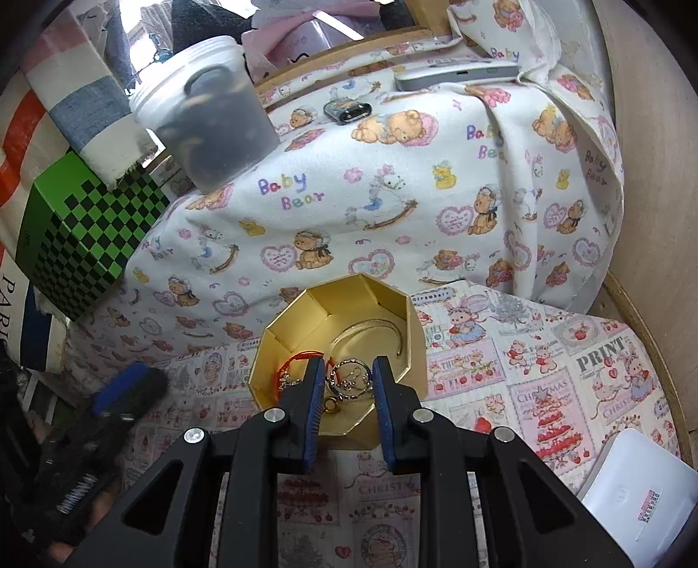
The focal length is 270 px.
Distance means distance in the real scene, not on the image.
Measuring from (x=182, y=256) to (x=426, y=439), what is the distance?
0.696 feet

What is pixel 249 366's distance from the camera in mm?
238

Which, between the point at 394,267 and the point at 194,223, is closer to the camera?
the point at 194,223

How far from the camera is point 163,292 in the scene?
0.703ft

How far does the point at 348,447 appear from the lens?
0.14 meters

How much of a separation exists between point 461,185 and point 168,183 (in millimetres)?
304

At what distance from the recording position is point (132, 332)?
0.849 ft

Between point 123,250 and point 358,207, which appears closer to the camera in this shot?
point 358,207

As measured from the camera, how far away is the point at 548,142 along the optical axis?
124mm

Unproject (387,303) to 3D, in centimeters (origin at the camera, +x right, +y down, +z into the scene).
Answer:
(3.0, 1.4, 20.3)

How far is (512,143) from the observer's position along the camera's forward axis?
12.4 centimetres

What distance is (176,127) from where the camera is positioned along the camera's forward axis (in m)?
0.13

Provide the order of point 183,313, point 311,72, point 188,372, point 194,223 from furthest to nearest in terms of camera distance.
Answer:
point 188,372
point 183,313
point 311,72
point 194,223

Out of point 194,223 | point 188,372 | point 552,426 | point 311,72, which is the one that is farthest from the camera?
point 188,372

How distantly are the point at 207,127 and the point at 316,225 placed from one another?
0.345 feet

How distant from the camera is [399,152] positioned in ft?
0.46

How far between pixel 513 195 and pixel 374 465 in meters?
0.20

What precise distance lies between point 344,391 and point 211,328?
0.545ft

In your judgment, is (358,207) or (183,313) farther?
(183,313)

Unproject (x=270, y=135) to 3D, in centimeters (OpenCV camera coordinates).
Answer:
(-5.8, -11.1, 17.4)

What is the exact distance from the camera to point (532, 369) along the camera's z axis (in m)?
0.15

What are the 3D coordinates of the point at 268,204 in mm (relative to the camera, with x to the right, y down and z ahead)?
(-51, -51, 161)

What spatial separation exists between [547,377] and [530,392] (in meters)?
0.02
